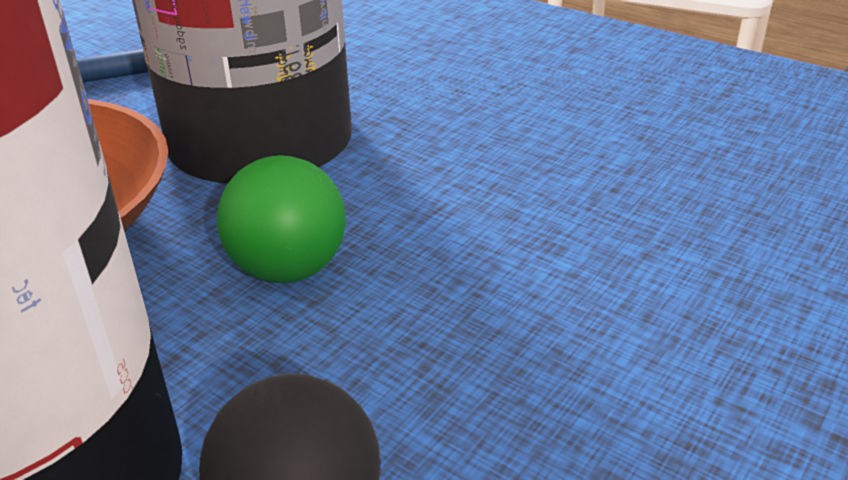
Euclidean distance the ball at pixel (281, 219) to point (772, 19): 2.79 m
distance point (393, 470) to the plug at pixel (112, 65): 0.27 m
the plug at pixel (112, 65) camera distance: 0.40 m
true distance point (9, 50) to point (22, 110): 0.01 m
farthest of the ball at pixel (281, 219) and point (326, 478): The ball at pixel (281, 219)
point (9, 50)/point (393, 470) farther from lens: Point (393, 470)
